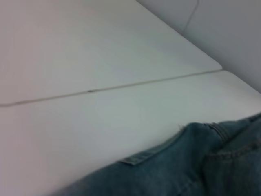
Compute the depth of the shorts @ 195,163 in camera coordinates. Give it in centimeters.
33.8 centimeters
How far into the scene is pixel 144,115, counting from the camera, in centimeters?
39.1 centimeters
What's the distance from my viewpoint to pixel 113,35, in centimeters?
58.7 centimeters
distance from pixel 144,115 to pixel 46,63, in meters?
0.177 meters
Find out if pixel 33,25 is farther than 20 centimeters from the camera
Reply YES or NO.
YES
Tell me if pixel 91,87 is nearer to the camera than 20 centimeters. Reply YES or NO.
NO
